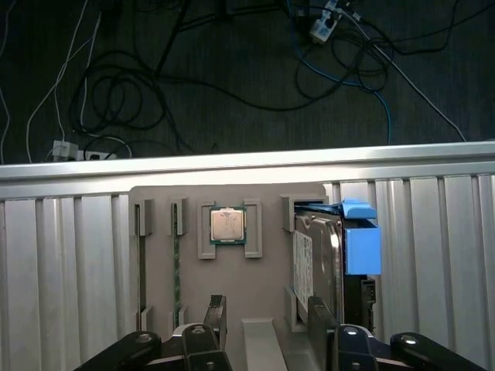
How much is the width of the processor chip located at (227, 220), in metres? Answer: 0.034 m
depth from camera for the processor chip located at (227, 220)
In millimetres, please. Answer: 308 mm
